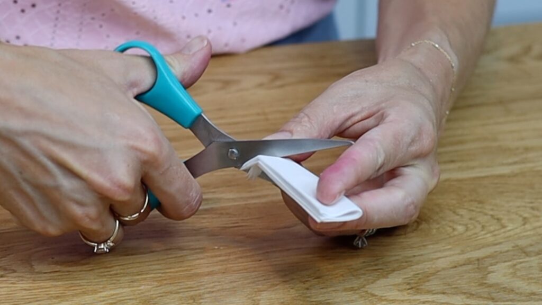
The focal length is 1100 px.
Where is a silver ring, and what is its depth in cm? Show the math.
Location: (103, 244)
Edge pixels: (91, 246), (118, 233)
Size in pixels = √((118 - 91)² + (246 - 233)²) = 30 px
Physical size ≈ 1.9 cm
Distance = focal length · physical size / size in pixels = 1100 · 1.9 / 30 = 69.7 cm
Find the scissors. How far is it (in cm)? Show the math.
Location: (206, 130)
Edge pixels: (115, 48), (347, 145)
Size in pixels = √((347 - 115)² + (145 - 48)²) = 251 px
Physical size ≈ 16.2 cm
Distance = focal length · physical size / size in pixels = 1100 · 16.2 / 251 = 71.0 cm
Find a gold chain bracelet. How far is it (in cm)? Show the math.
Location: (443, 52)
Edge pixels: (424, 40), (454, 90)
Size in pixels = √((454 - 424)² + (90 - 40)²) = 58 px
Physical size ≈ 4.3 cm
Distance = focal length · physical size / size in pixels = 1100 · 4.3 / 58 = 81.6 cm
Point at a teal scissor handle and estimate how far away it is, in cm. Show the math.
Location: (165, 95)
Edge pixels: (149, 43), (159, 204)
Size in pixels = √((159 - 149)² + (204 - 43)²) = 161 px
Physical size ≈ 10.4 cm
Distance = focal length · physical size / size in pixels = 1100 · 10.4 / 161 = 71.1 cm
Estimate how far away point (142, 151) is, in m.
0.654
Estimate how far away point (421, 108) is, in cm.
71.7
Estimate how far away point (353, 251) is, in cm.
70.9
